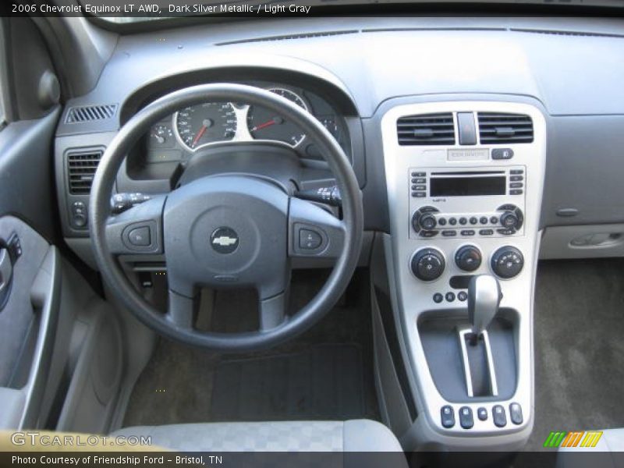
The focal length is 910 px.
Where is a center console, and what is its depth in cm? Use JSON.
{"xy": [462, 267], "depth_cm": 156.1}
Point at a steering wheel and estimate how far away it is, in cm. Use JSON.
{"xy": [227, 231], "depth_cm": 135.4}
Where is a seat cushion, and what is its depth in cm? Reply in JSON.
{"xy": [271, 436], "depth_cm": 133.7}
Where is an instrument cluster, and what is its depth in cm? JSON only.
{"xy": [241, 127], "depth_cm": 161.3}
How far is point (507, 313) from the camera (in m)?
1.592
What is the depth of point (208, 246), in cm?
135.8
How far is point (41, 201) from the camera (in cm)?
160.3
